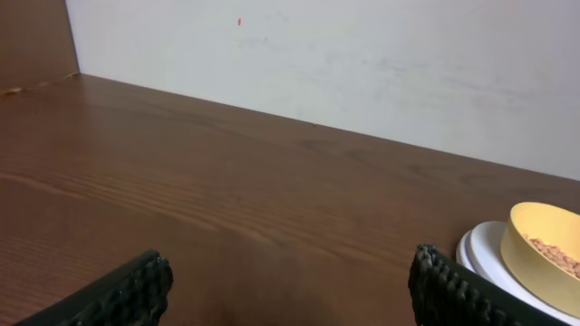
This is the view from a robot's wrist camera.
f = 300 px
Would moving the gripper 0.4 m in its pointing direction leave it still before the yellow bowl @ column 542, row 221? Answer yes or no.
No
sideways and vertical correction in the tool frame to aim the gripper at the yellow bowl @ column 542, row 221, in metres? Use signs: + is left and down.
[-0.279, 0.128]
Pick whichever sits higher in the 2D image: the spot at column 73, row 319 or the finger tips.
The finger tips
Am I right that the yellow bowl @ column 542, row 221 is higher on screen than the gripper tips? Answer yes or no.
Yes
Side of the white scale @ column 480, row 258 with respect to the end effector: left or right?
right
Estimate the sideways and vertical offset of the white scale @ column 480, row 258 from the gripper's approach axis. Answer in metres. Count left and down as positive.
[-0.198, 0.151]
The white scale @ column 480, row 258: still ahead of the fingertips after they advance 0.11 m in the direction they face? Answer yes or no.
Yes
